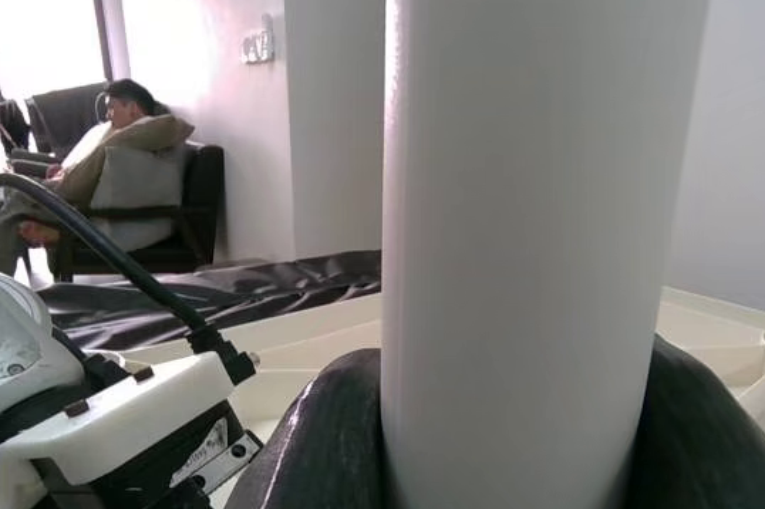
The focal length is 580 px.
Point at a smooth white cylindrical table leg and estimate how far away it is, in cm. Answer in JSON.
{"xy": [539, 93], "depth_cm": 5.6}
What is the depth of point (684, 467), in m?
0.062
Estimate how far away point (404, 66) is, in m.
0.062
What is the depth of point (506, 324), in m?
0.060
